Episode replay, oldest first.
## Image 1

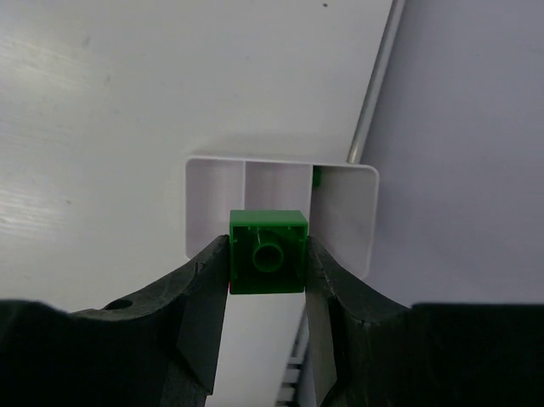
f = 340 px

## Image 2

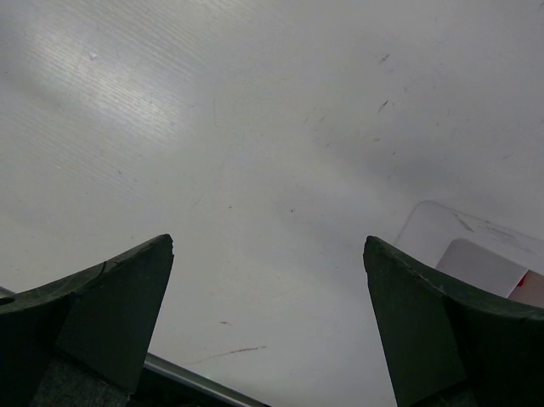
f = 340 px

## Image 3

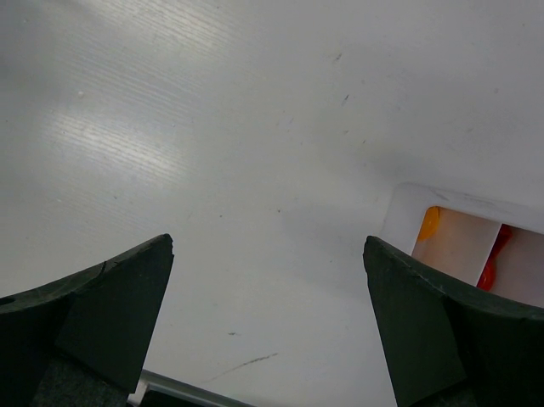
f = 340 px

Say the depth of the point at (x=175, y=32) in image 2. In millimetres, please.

259

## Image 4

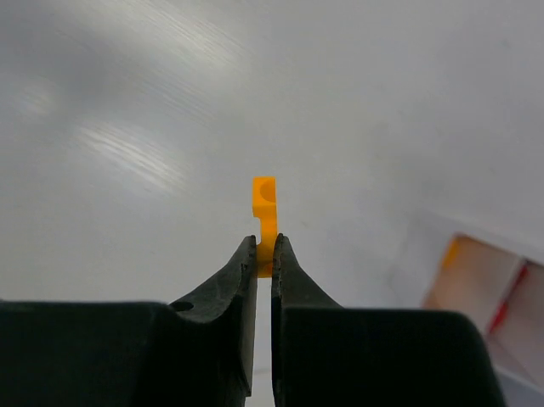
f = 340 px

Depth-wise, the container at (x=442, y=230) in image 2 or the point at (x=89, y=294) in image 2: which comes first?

point at (x=89, y=294) in image 2

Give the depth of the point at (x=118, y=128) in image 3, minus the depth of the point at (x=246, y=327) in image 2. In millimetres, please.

-64

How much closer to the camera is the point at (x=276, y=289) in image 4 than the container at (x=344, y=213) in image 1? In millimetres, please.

225

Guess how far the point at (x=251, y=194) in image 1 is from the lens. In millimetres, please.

370

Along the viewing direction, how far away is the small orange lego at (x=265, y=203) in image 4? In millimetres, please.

133

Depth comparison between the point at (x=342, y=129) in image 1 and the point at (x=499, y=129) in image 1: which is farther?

point at (x=342, y=129) in image 1

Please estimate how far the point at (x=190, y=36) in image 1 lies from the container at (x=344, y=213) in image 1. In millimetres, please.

227

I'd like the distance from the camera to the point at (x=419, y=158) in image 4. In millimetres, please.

327

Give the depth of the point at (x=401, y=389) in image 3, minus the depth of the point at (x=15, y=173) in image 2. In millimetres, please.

-205

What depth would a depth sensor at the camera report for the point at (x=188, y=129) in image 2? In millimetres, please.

288

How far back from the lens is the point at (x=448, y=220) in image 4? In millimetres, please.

339

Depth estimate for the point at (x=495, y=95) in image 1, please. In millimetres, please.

276

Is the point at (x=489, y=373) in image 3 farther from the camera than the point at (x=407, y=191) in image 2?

no

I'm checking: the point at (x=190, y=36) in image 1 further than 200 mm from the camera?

yes

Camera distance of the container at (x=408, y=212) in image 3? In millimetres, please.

284

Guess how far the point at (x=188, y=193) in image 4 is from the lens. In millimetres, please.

340

